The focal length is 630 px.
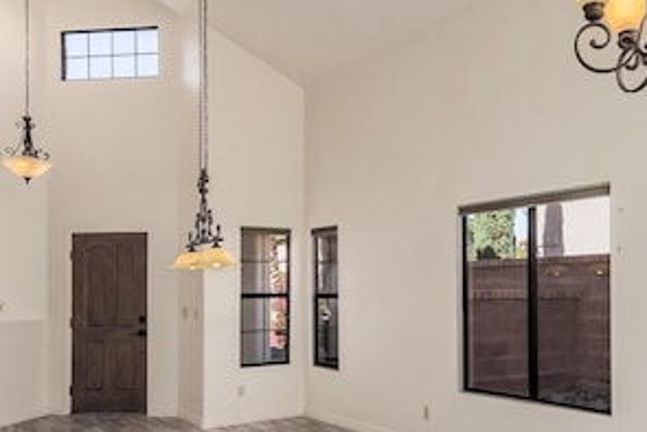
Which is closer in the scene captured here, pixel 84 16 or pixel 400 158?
pixel 400 158

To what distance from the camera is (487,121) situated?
201 inches

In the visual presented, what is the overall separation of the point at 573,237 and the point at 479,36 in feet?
6.27

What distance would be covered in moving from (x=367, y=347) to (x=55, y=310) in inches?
156

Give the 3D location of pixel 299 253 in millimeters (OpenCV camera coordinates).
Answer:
(-244, 465, 7512)

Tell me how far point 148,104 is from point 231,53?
4.38ft

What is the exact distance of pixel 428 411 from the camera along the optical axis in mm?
5503

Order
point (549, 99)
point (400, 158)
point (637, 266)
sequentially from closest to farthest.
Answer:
1. point (637, 266)
2. point (549, 99)
3. point (400, 158)

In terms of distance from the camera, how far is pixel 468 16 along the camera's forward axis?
540 cm

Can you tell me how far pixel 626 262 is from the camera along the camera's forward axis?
386 cm

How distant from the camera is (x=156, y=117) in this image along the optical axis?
807cm

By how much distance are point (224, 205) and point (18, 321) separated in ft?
9.05

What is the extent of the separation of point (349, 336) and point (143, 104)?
12.4 feet

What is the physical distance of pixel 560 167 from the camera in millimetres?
4418

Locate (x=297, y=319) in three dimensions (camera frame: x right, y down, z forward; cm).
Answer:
(-27, 122, 739)

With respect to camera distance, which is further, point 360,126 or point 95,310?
point 95,310

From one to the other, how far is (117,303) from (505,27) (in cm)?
548

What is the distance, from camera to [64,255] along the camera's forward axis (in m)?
8.11

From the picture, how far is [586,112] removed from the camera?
13.9 feet

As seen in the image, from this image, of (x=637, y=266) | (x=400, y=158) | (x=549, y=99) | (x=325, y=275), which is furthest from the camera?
(x=325, y=275)

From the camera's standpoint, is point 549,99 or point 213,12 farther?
point 213,12

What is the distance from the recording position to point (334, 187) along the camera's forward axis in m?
7.09

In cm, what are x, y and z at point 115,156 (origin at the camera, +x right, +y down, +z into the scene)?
(-241, -65, 815)
